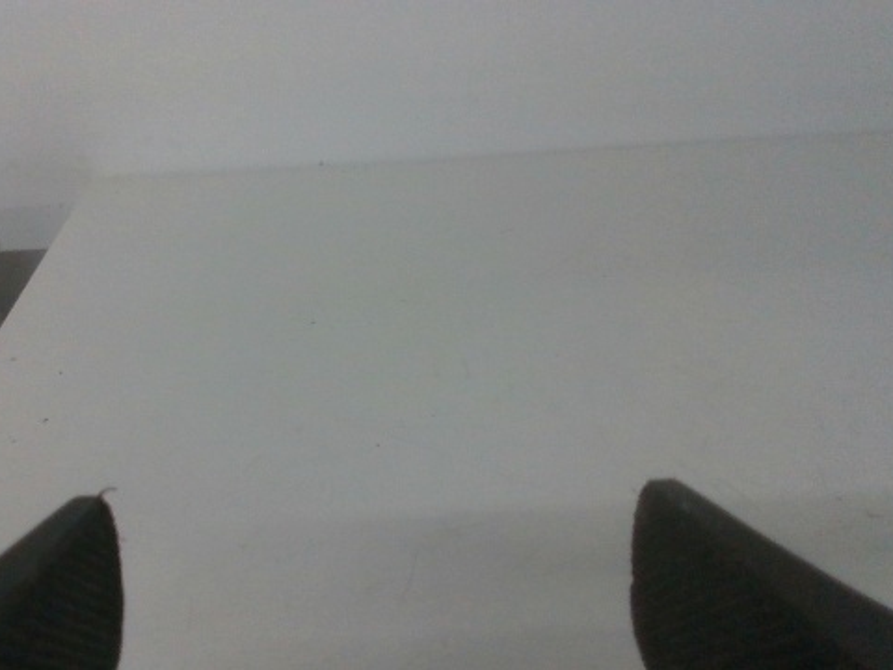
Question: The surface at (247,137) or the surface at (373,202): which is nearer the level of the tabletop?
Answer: the surface at (373,202)

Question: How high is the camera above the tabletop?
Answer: 24.7 cm

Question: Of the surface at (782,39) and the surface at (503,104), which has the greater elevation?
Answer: the surface at (782,39)

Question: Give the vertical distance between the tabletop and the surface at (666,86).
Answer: 5.0 cm

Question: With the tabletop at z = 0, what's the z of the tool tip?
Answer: 15.5 cm

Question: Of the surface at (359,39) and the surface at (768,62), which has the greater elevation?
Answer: the surface at (359,39)

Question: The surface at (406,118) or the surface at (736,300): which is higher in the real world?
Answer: the surface at (406,118)

